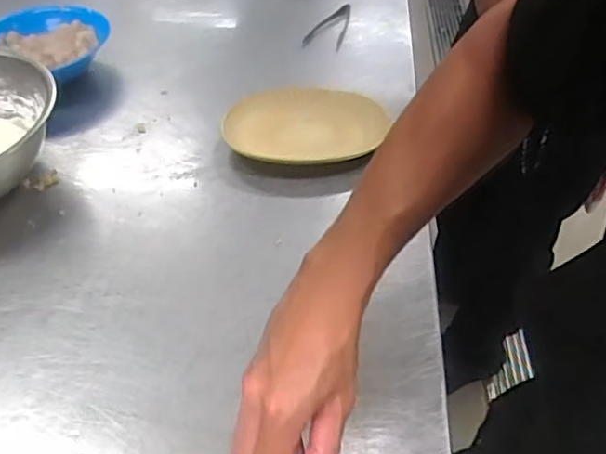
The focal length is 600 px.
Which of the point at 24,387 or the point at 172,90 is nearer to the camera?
the point at 24,387

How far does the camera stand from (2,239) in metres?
0.722

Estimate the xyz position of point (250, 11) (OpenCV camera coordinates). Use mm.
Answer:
(-99, -407, 1121)

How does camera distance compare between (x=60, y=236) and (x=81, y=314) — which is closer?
(x=81, y=314)

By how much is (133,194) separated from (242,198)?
145 mm

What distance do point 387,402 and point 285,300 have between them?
0.205 metres

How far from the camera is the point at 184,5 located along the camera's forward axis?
1.155m

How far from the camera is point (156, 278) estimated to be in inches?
26.88

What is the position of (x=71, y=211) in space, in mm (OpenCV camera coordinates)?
(-301, -20, 754)

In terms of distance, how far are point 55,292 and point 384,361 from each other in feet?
1.216

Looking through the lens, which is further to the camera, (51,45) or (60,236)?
(51,45)

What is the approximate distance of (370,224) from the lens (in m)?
0.434

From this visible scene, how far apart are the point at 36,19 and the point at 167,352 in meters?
0.691

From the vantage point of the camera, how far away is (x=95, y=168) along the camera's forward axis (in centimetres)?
80.6

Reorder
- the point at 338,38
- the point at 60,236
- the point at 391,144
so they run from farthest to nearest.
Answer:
1. the point at 338,38
2. the point at 60,236
3. the point at 391,144

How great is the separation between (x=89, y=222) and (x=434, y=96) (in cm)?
47.9

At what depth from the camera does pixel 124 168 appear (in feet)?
2.672

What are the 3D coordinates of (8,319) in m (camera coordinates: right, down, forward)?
(-0.322, 0.102, 0.633)

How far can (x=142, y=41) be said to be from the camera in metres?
1.049

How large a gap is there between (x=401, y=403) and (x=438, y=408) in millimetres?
34

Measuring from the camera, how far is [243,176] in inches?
31.65

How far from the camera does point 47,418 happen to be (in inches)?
21.64

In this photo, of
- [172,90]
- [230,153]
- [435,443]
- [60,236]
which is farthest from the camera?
[172,90]
